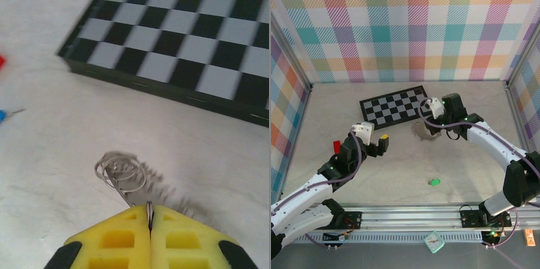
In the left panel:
How far into the scene is the chessboard at (211, 53), counting from the camera, in cm?
=> Maybe 27.2 cm.
Measure how far the chessboard at (211, 53) and point (208, 64) are from each other. Use cm.
=> The distance is about 1.7 cm.
Could you estimate how far point (199, 202) is from the camera, in cm?
=> Somewhere near 25.0 cm.
How far does point (208, 64) lie from the point of view of this shot, in cm?
=> It's roughly 26.7 cm from the lens.
What is the depth value of point (198, 88), in cm?
=> About 25.8 cm from the camera.
Estimate how far from the lens point (12, 75) is. Use cm.
=> It's roughly 40.4 cm from the lens.
How far back from point (247, 77) is point (16, 25) along the optical axis, in cm?
=> It's 20.8 cm farther away.
How far does the camera sit from point (107, 172), in cm?
=> Roughly 28.8 cm from the viewpoint.
